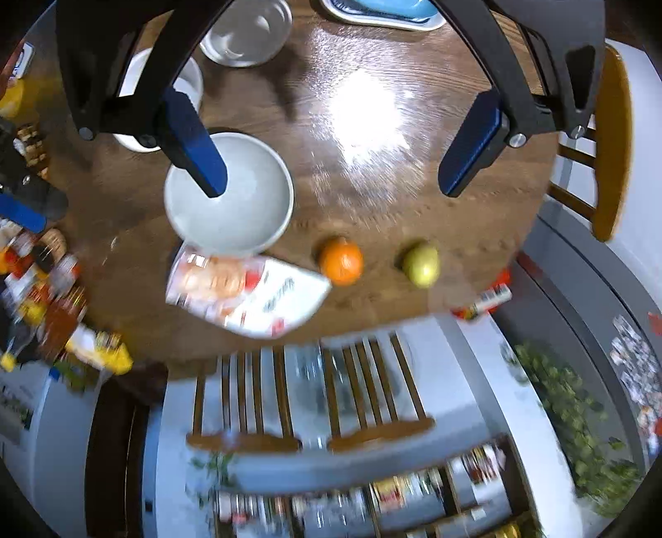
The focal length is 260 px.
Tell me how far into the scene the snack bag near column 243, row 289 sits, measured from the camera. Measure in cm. 33.5 cm.
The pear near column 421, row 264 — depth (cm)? 35.8 cm.
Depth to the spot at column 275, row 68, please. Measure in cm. 21.0 cm.
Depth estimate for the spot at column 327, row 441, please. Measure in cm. 81.6 cm.
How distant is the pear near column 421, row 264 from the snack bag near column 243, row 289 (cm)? 25.7 cm.
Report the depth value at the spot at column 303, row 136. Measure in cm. 26.8 cm.
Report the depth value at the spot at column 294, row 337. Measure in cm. 48.6 cm.
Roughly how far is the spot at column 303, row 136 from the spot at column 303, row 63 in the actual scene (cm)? 9.1 cm.
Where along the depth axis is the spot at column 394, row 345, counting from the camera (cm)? 108.2 cm.
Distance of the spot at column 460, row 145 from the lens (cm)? 8.2 cm.
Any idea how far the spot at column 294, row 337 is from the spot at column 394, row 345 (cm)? 73.0 cm.
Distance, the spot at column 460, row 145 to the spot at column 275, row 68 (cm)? 24.0 cm.
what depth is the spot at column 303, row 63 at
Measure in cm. 21.2 cm.
